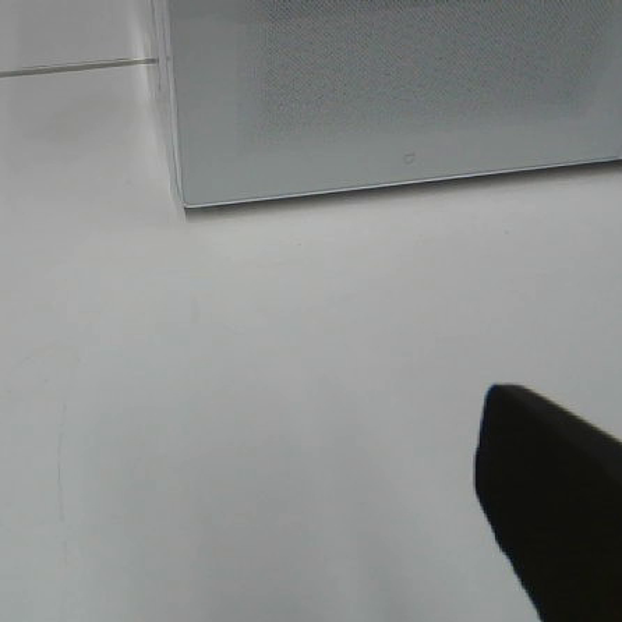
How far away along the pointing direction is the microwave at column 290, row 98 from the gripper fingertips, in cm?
38.9 centimetres
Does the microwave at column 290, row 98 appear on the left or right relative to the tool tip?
right
